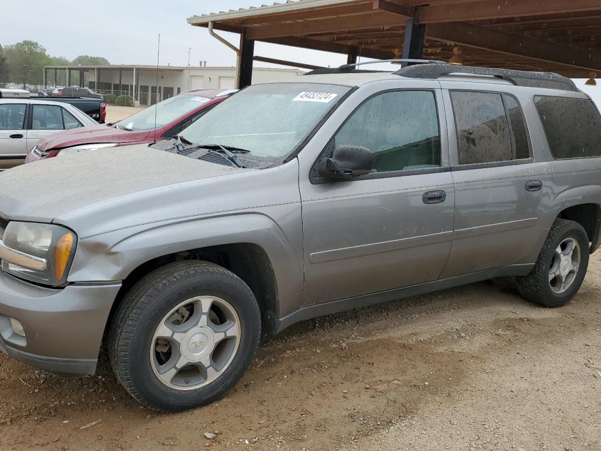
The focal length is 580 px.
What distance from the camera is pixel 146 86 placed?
5324 cm

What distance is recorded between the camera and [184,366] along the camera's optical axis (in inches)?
119

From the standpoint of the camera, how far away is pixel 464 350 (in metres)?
4.09

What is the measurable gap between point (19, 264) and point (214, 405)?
1.25 m

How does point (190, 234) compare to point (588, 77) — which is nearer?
point (190, 234)

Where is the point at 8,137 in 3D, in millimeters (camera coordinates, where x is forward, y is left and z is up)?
(9517, 4805, 1450)

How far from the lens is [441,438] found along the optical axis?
2.99 meters

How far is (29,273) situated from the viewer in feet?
8.91

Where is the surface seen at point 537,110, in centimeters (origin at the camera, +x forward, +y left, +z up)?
(459, -187, 91)

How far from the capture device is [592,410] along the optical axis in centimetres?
339

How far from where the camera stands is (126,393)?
3234mm

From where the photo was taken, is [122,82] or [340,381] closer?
[340,381]

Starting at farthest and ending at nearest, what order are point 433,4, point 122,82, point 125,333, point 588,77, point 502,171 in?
point 122,82 > point 588,77 > point 433,4 > point 502,171 > point 125,333

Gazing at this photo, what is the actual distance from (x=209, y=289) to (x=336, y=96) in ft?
4.92

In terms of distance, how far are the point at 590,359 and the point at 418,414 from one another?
1694 mm

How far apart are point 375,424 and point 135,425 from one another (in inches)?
49.4

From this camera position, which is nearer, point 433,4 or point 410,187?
point 410,187

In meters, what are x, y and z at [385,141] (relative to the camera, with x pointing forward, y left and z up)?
(3.72, -0.54, 0.54)

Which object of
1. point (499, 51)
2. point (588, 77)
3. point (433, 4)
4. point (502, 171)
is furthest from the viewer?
point (588, 77)

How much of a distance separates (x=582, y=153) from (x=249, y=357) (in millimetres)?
3453

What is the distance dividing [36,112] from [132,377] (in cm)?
846

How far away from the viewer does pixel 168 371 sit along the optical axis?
2.95 metres

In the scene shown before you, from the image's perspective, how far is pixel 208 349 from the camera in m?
3.05
